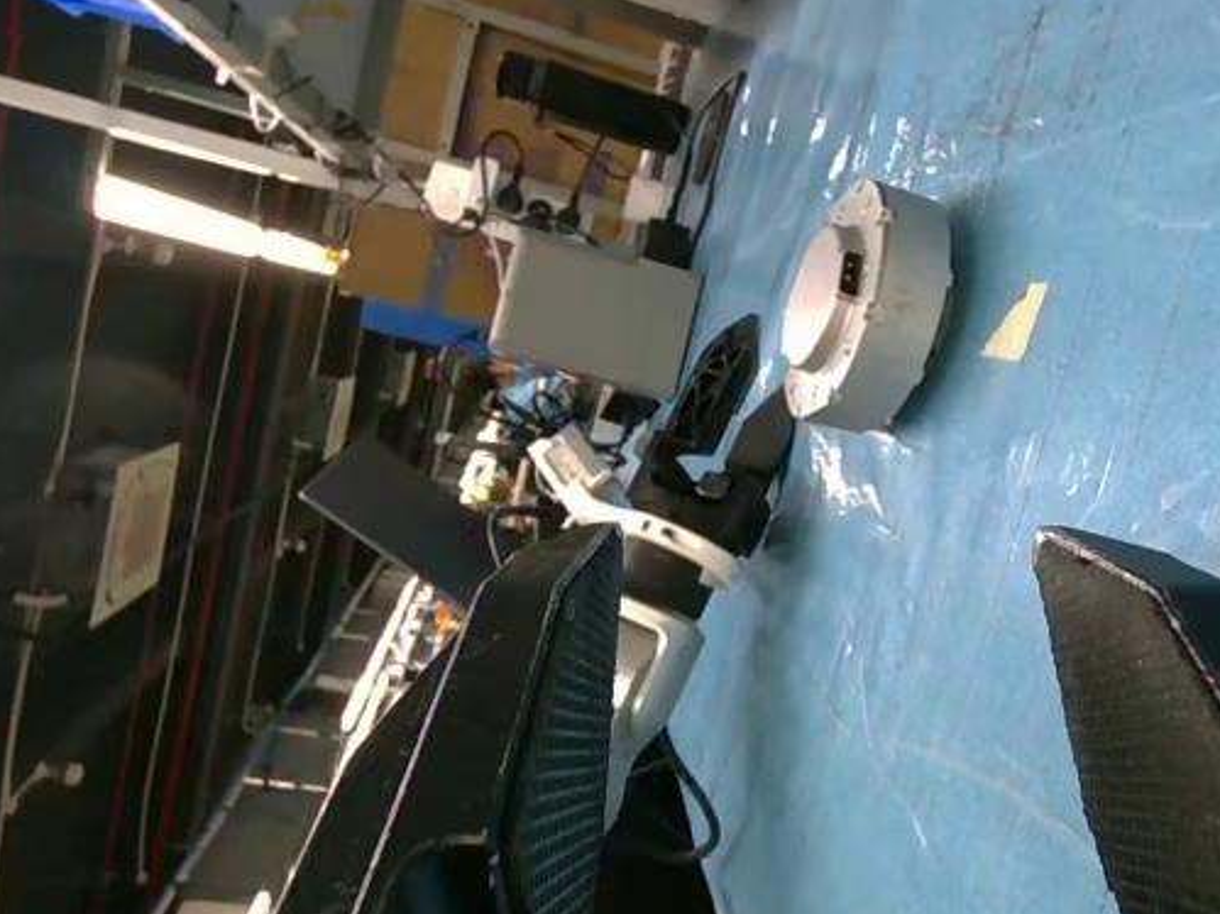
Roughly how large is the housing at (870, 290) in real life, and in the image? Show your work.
Real size ≈ 8.6 cm
Edge pixels: (832, 425), (900, 188)
Size in pixels = √((900 − 832)² + (425 − 188)²) = 247 px
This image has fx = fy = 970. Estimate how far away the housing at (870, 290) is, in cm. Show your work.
Depth = focal length × real size ÷ size in pixels = 970 × 8.6 ÷ 247 = 33.8 cm
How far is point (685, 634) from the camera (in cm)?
43.9
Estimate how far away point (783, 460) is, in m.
0.494
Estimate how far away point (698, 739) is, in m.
0.571
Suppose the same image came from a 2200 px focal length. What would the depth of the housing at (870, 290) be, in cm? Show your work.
Depth = focal length × real size ÷ size in pixels = 2200 × 8.6 ÷ 247 = 76.6 cm
